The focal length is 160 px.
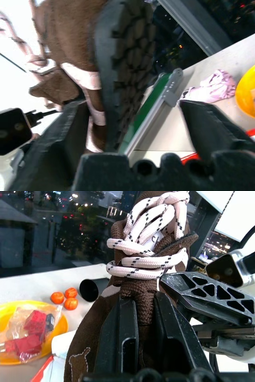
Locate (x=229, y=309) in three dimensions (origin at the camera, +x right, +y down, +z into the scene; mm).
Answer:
(65, 14, 98)

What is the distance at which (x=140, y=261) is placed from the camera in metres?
0.087

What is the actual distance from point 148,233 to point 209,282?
2.10 inches

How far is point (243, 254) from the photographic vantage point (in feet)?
0.507

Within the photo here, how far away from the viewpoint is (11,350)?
0.307m

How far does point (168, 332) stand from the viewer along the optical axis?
6.3cm

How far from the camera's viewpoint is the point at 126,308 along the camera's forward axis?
0.076 m

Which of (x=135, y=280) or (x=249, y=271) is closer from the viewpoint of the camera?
(x=135, y=280)

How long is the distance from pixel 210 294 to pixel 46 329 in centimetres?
35.8

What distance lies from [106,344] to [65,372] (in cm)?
5.6

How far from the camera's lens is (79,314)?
483 millimetres

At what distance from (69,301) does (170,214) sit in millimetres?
450

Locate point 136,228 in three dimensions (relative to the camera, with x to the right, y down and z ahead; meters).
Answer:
(0.006, -0.034, 0.092)

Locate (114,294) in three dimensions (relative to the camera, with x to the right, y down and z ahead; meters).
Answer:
(-0.008, 0.005, 0.096)

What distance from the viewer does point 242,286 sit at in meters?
0.149

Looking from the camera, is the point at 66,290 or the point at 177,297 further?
the point at 66,290

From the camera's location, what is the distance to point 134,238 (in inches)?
3.61

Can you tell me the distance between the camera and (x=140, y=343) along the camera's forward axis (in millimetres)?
74

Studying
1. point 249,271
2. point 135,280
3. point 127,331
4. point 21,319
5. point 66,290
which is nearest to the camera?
point 127,331

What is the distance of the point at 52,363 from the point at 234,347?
0.879ft

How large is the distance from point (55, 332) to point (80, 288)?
0.723ft

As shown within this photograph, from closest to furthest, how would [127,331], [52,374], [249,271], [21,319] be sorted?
[127,331]
[249,271]
[52,374]
[21,319]

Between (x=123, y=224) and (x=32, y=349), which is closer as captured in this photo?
(x=123, y=224)
